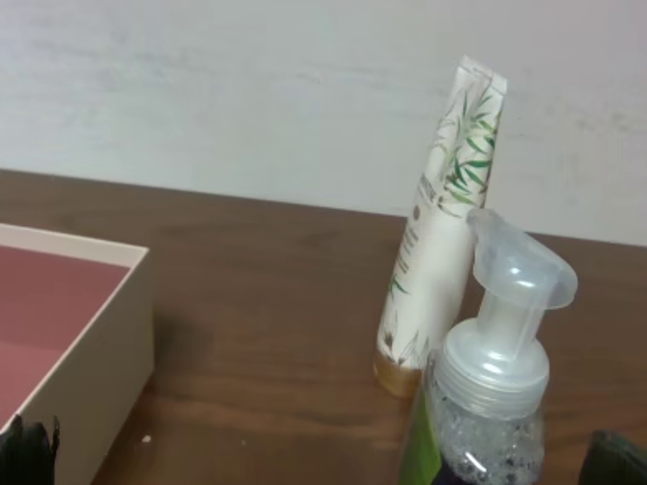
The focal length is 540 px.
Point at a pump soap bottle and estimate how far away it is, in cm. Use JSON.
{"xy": [472, 457], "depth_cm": 19.1}
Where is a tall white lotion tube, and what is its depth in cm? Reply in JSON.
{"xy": [427, 283], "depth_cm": 31.4}
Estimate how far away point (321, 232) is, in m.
0.56
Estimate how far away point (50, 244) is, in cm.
31.4
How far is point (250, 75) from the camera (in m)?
0.54
